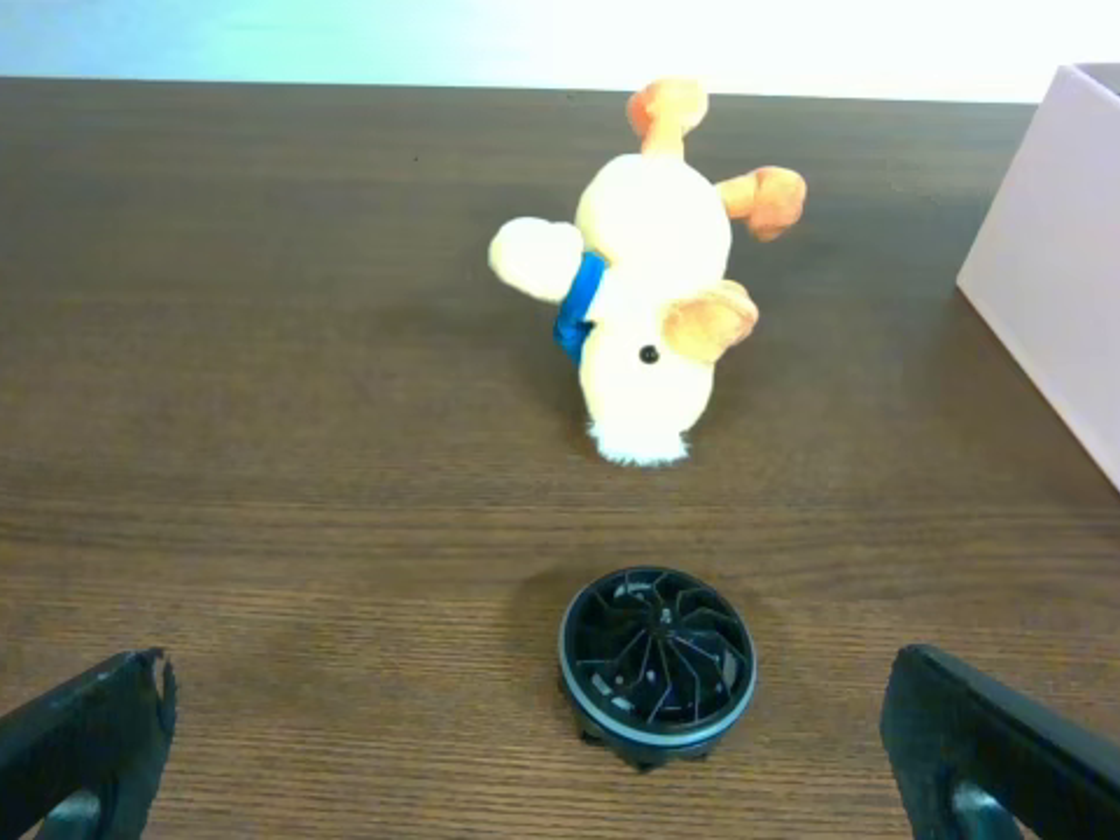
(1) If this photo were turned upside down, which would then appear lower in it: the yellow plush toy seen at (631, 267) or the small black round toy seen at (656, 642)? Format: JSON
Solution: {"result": "the yellow plush toy"}
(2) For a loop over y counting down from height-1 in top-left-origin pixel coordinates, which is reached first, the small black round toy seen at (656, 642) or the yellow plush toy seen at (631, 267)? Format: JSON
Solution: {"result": "the small black round toy"}
